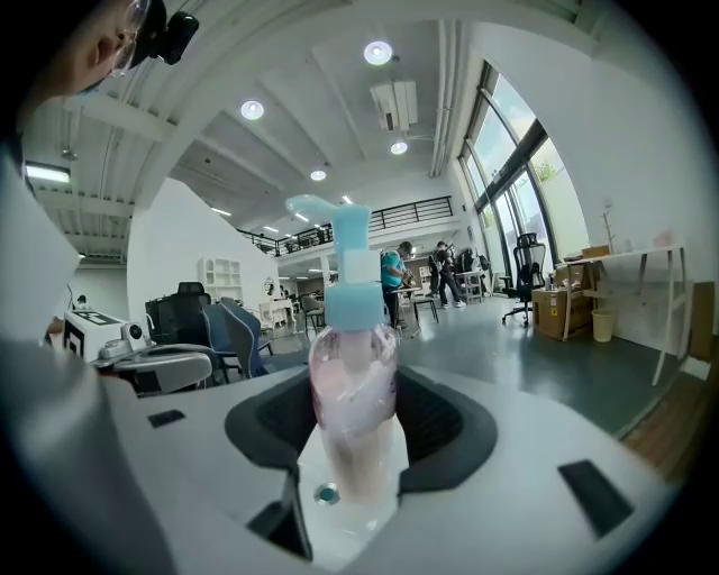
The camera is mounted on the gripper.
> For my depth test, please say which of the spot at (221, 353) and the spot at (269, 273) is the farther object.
The spot at (269, 273) is further.
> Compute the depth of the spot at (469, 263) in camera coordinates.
It's about 4.15 meters away.
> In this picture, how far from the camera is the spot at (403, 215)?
Looks like 5.69 meters.
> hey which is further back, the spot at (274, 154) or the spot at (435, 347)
The farther one is the spot at (274, 154).
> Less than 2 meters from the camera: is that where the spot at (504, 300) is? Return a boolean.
False
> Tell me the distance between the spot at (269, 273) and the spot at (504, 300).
I get 6.27 meters.
